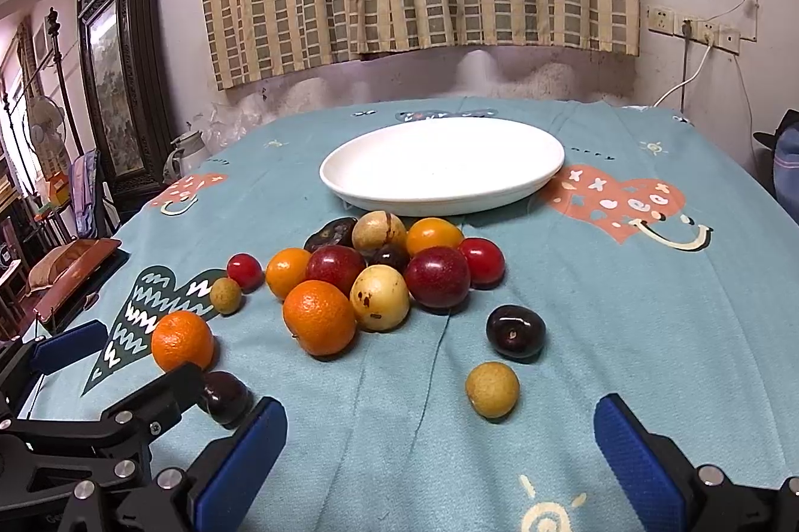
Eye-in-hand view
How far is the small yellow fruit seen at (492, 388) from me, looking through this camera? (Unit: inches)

It's 6.5 inches away.

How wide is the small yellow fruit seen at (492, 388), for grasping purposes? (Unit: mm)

It measures about 25 millimeters.

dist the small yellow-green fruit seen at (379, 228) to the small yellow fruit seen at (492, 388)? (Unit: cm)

That's roughly 14.4 centimeters.

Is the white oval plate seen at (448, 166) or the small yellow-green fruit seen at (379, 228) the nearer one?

The small yellow-green fruit is closer.

